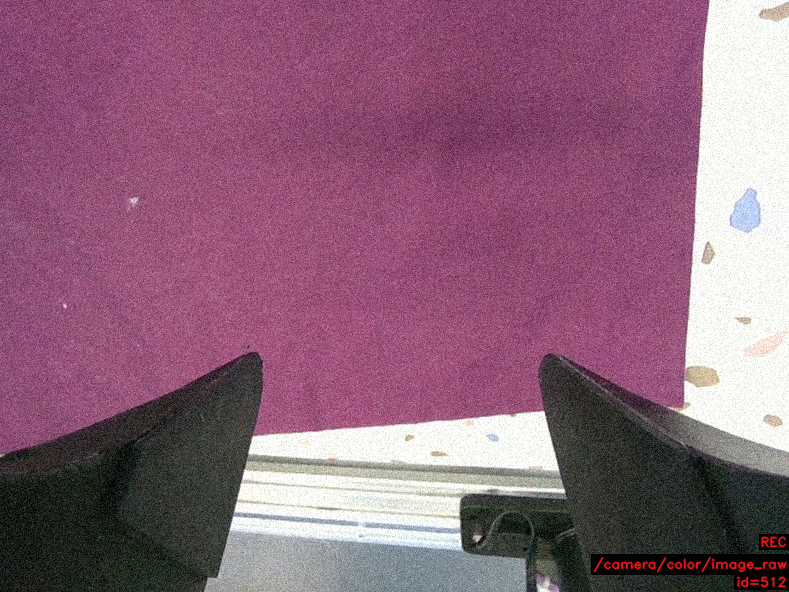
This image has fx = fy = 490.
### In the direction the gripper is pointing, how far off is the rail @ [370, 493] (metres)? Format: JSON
{"estimate_m": 0.046}

